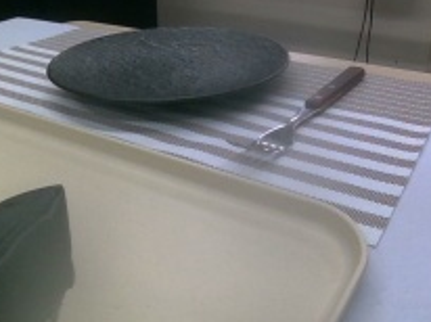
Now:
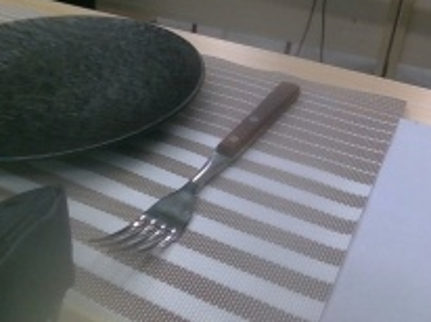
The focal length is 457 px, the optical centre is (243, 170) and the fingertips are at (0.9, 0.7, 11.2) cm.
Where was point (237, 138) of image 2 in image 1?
[320, 96]
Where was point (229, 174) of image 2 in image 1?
[316, 120]
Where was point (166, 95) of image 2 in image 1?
[260, 71]
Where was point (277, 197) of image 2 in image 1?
[356, 133]
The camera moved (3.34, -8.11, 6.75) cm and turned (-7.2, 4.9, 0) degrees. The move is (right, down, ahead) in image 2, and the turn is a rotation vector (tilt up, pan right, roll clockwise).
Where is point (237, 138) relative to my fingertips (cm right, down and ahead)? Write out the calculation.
Same point in image 1: (320, 96)
Lens distortion: small
Corrected for the turn = (320, 96) rotated by (7.2, -4.9, 0) degrees = (282, 37)
Shift in y = 37 - 138 = -101 px
Pixels from centre = 37 - 170 = -133 px
Depth = (focal length · move down - pixels from centre · move ahead) / shift = (457 · (-8.11) - (-133) · 6.75) / (-101) = (-3706.27 - (-897.75)) / (-101) = -2808.52 / (-101) = 27.8 cm
Right of the camera = (x - centre x) · depth / focal length = (237 - 243) · 27.8 / 457 = -0.4 cm
Down from the camera = (y - centre y) · depth / focal length = (138 - 170) · 27.8 / 457 = -1.9 cm
From the fingertips = (right, down, depth) - fingertips = (-0.4, -1.9, 27.8) - (0.9, 0.7, 11.2) = (-1.3, -2.6, 16.6) cm
Is that point where the fingertips would close? no
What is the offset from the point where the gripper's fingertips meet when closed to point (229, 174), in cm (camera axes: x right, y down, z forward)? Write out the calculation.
Same point in image 1: (316, 120)
Lens distortion: small
Corrected for the turn = (316, 120) rotated by (7.2, -4.9, 0) degrees = (277, 62)
Shift in y = 62 - 174 = -112 px
Pixels from centre = 62 - 170 = -108 px
Depth = (focal length · move down - pixels from centre · move ahead) / shift = (457 · (-8.11) - (-108) · 6.75) / (-112) = (-3706.27 - (-729)) / (-112) = -2977.27 / (-112) = 26.6 cm
Right of the camera = (x - centre x) · depth / focal length = (229 - 243) · 26.6 / 457 = -0.8 cm
Down from the camera = (y - centre y) · depth / focal length = (174 - 170) · 26.6 / 457 = 0.2 cm
From the fingertips = (right, down, depth) - fingertips = (-0.8, 0.2, 26.6) - (0.9, 0.7, 11.2) = (-1.7, -0.5, 15.4) cm
Is that point where the fingertips would close? no
